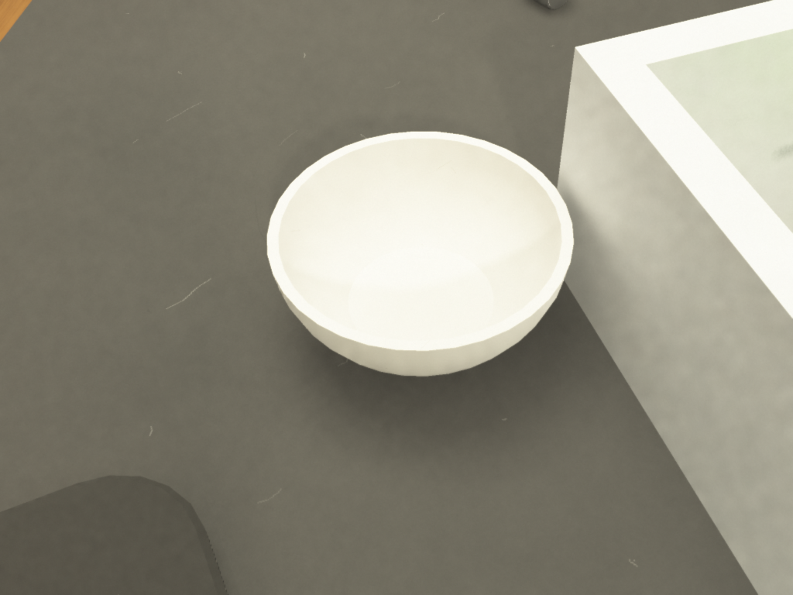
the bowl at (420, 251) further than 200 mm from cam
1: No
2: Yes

2

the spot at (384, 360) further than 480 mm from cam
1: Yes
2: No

2

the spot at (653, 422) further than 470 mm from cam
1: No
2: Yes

1

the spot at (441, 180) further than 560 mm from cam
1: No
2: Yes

1

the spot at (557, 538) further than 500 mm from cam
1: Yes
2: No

2

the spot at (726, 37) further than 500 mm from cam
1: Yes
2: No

2

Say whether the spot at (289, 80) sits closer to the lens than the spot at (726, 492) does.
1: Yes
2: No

2

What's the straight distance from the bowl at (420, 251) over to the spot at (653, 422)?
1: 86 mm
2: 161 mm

1

